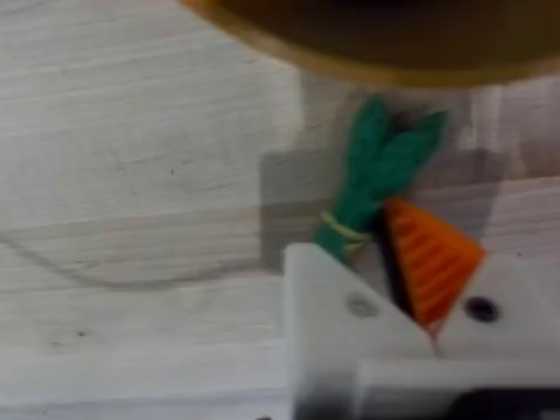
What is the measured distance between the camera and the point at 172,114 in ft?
0.554

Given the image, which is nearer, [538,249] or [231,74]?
[231,74]

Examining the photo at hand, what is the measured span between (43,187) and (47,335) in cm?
8.6

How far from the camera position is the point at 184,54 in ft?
0.517

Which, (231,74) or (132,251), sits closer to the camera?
(231,74)

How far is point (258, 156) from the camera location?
0.176m

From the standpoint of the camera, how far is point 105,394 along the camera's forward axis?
239 millimetres

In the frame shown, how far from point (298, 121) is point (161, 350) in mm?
141

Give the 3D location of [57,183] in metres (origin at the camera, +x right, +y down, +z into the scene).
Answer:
(-0.097, -0.011, 0.183)

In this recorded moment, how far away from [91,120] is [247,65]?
6.7 cm

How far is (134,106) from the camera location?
0.549 feet

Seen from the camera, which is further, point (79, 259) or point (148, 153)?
point (79, 259)

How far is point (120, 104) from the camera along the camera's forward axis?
16.7 cm

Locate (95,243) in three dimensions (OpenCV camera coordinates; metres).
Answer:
(-0.086, 0.015, 0.195)

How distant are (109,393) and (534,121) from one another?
0.250 metres

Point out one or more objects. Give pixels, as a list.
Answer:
- vegetable (384, 152)

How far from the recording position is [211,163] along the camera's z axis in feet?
0.585

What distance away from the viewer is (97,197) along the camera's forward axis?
18.6 cm
